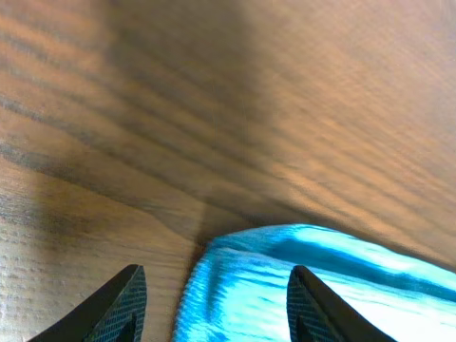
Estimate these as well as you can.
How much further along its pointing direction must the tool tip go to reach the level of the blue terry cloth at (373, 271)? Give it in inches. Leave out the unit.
3.1
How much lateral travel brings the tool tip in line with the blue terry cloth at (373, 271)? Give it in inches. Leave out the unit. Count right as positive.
4.1
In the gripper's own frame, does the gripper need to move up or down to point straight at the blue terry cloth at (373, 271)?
down
